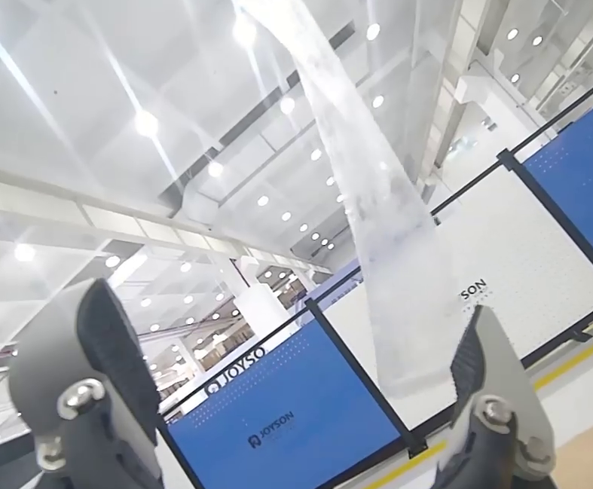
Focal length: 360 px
Input: Does the surface at <508, 316> or the surface at <504, 399> sit farther from the camera?
Output: surface at <508, 316>
Input: What's the depth to the surface at <225, 373> (feet)? Just the number.
Output: 7.9
Input: distance from camera to the surface at <542, 150> (feet)? Just the number.
Output: 6.8
Input: From the camera's point of view, is the surface at <105, 382> or the surface at <358, 435> farther away?
Output: surface at <358, 435>
Input: How far does the camera sit from the surface at <221, 400> (feet)? Just the number.
Output: 7.7
Input: Let me check the distance from the surface at <542, 150> to the surface at <225, 373>. Report lengths in feet. Just the number.
Output: 7.8
